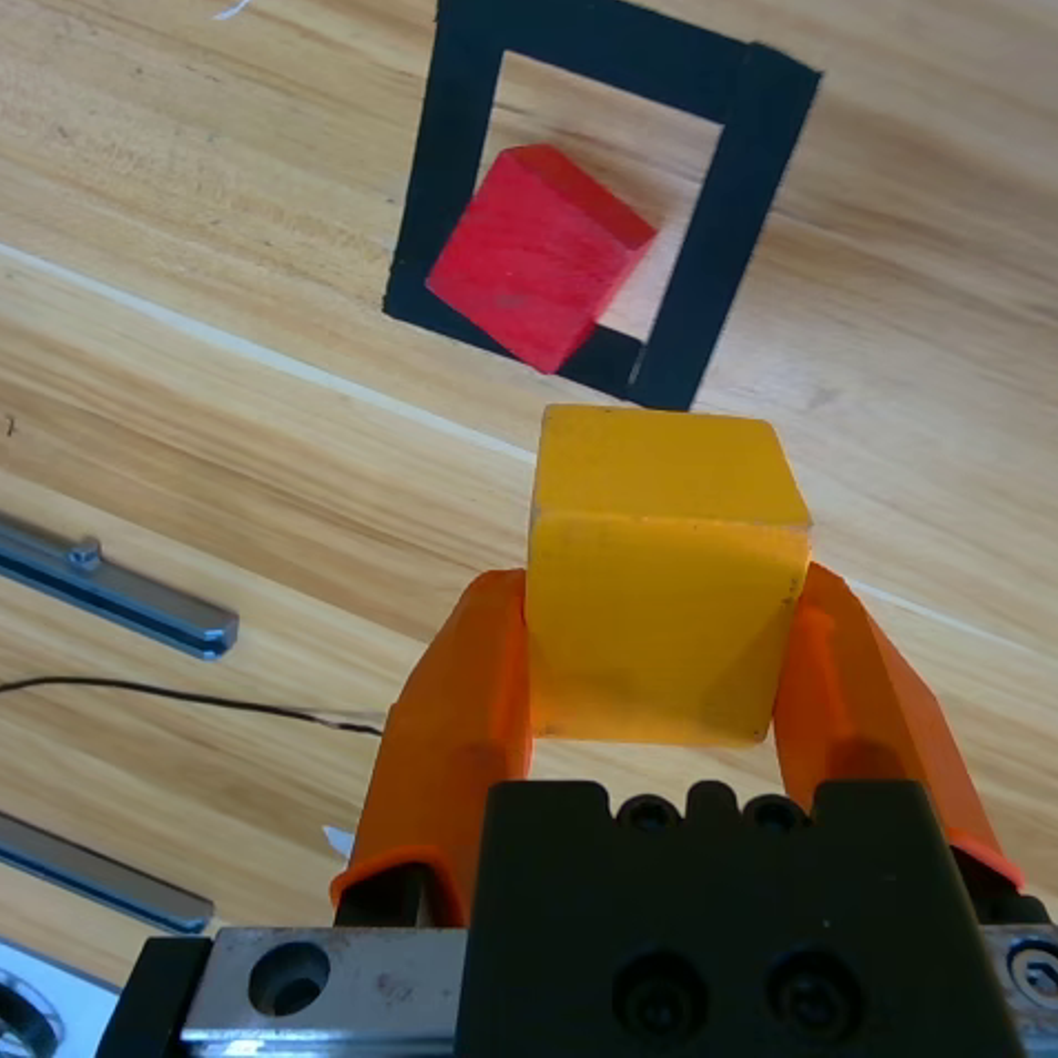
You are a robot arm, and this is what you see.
- distance from the red cube seen at column 548, row 253 to the tape square seen at column 737, row 211: 2.3 inches.
- farthest of the tape square seen at column 737, row 211 and the yellow cube seen at column 657, row 575: The tape square.
- the yellow cube seen at column 657, row 575 span across: 1.5 inches.
